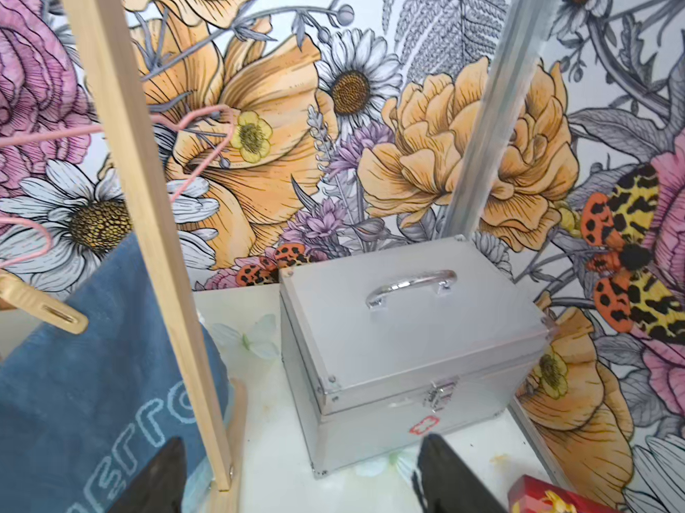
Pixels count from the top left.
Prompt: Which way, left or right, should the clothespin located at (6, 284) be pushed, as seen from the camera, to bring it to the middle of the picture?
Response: right

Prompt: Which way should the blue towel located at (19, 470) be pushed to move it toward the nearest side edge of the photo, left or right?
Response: left

